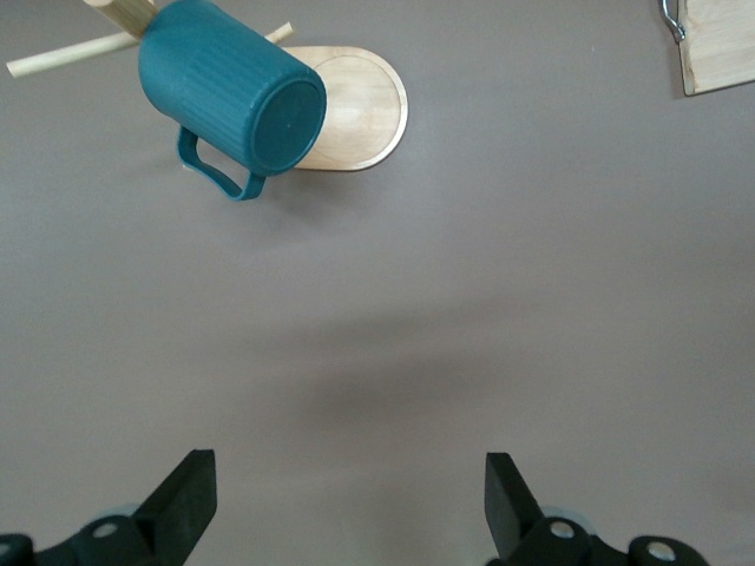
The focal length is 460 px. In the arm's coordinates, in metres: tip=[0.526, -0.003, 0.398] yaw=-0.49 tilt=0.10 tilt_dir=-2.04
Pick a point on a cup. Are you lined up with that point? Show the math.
Cup: pixel (231, 100)
Where the gripper would land: (372, 278)
Error right in the picture ≈ -0.073 m
Error up in the picture ≈ 0.152 m
Picture right, in the arm's axes = (cos(yaw), sin(yaw)) = (cos(-0.49), sin(-0.49)) = (0.882, -0.471)
Picture up, in the arm's axes = (-sin(yaw), cos(yaw)) = (0.471, 0.882)
Move = error right * picture right + error up * picture up = -0.073 * (0.882, -0.471) + 0.152 * (0.471, 0.882) = (0.007, 0.168) m
New position = tip + move = (0.526, -0.003) + (0.007, 0.168) = (0.533, 0.165) m
Length of the move = sqrt(0.007^2 + 0.168^2) = 0.168 m
Lined up (within 0.02 m)? 0.168 >= 0.02, so no
